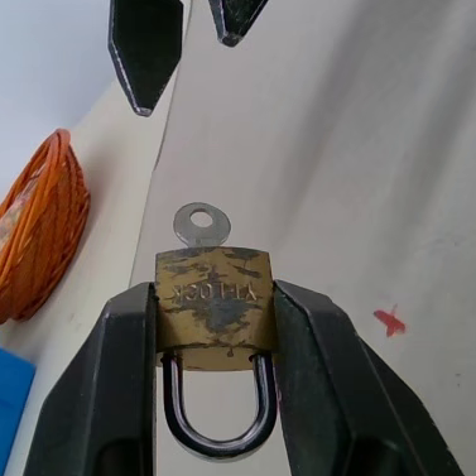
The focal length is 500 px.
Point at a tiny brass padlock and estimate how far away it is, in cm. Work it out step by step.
Position in the image: (215, 291)
Opposite edges: (157, 289), (272, 284)
Span in the image = sqrt((272 - 157)^2 + (289 - 284)^2) = 115 px
Real span ≈ 2.1 cm
Depth = focal length * real span / span in the image = 500 * 2.1 / 115 = 9.1 cm
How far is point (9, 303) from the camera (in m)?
0.524
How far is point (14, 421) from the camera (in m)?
0.451
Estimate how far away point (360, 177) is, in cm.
22.6
